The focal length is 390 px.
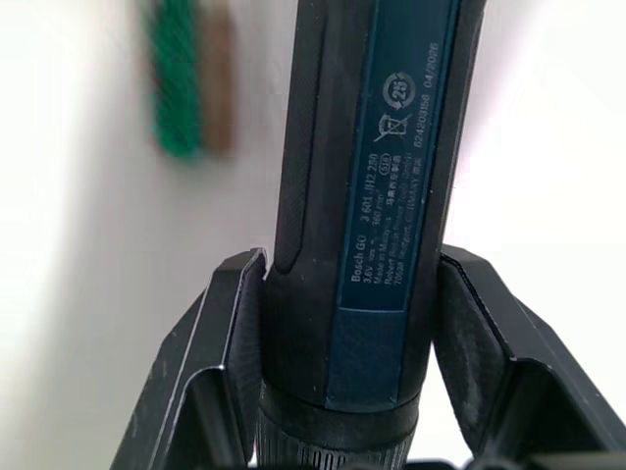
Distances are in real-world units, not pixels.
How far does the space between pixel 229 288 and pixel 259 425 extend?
0.121 ft

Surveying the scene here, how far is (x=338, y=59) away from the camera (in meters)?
0.065

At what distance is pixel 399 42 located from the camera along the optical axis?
0.063m

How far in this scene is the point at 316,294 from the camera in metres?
0.073

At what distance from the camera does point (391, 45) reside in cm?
6.3

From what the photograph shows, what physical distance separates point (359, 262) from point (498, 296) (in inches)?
0.99

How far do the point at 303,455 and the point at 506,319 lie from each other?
50 mm

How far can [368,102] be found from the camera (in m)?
0.064

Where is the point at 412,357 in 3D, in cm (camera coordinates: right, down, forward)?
(2.0, 2.5, 7.7)

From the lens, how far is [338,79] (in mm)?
65

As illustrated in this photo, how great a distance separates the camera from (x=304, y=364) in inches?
2.99

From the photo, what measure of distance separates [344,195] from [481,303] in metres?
0.030

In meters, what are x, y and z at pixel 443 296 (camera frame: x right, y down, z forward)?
(0.026, 0.012, 0.077)

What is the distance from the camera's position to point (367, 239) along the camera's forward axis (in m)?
0.069

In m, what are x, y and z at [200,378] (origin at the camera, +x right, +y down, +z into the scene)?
(-0.017, 0.022, 0.058)

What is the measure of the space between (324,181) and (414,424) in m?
0.058

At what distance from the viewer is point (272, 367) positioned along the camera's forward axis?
0.264 feet
